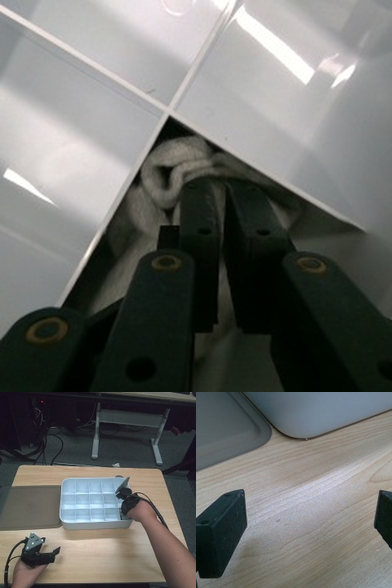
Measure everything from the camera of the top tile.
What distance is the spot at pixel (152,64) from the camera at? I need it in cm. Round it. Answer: 13 cm.
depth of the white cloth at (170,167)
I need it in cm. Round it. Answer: Its depth is about 11 cm.
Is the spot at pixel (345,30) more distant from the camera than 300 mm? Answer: No.
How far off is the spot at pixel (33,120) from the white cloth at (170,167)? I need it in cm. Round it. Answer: About 6 cm apart.
